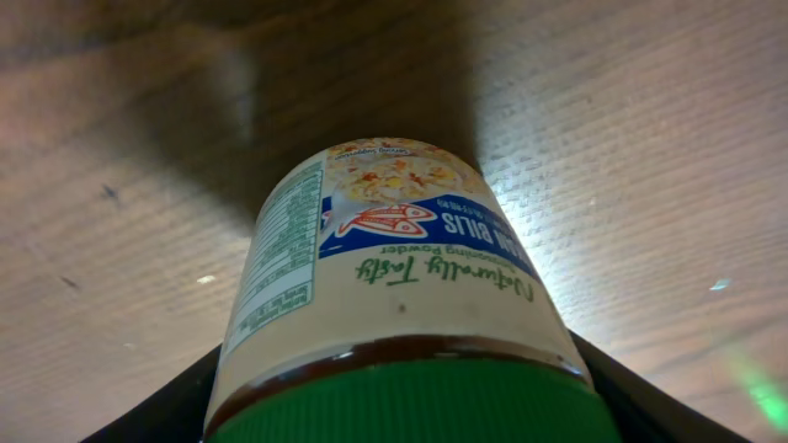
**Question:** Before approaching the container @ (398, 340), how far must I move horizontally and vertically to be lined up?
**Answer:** right: 0 centimeters, up: 3 centimeters

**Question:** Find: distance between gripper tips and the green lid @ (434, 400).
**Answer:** 5 centimeters

